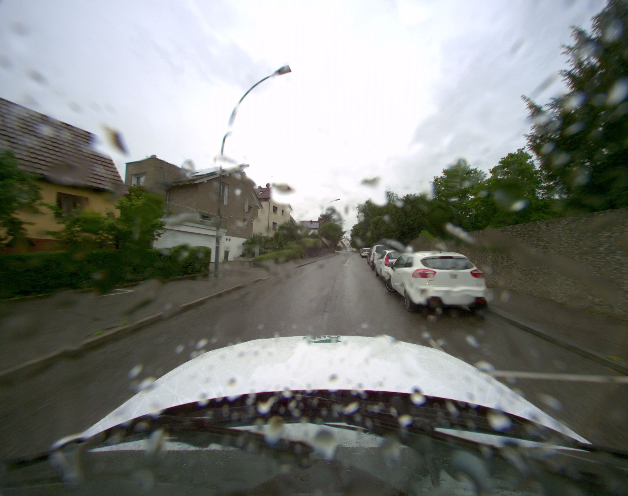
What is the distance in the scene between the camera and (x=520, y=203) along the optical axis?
19.1 metres

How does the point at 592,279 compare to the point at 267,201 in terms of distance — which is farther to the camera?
the point at 267,201

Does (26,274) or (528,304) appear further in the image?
(26,274)

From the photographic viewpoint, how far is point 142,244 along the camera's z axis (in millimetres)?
13001

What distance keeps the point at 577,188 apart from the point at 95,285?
1562cm

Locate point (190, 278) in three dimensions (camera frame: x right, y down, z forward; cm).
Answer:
(-606, 148, 1117)

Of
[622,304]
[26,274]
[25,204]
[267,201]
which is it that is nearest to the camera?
[622,304]

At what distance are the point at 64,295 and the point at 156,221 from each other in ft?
11.4

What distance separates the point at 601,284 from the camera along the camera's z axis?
5.04 metres

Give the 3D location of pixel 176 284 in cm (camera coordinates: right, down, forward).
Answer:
(-532, 141, 884)

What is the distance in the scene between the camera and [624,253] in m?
4.66

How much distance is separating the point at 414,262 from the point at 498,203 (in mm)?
25012

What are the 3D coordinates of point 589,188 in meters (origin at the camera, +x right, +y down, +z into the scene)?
(7.47, -1.58, 6.49)

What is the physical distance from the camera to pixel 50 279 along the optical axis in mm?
7223

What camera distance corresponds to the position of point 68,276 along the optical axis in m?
7.60

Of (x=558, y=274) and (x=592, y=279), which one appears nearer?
(x=592, y=279)

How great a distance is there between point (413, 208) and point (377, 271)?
1394cm

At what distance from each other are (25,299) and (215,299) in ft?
17.0

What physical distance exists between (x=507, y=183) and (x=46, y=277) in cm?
2884

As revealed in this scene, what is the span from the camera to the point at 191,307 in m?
6.10

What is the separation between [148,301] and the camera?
245 inches

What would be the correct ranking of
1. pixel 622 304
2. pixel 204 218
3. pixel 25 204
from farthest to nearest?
pixel 204 218, pixel 25 204, pixel 622 304

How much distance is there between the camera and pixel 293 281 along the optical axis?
11.2 m
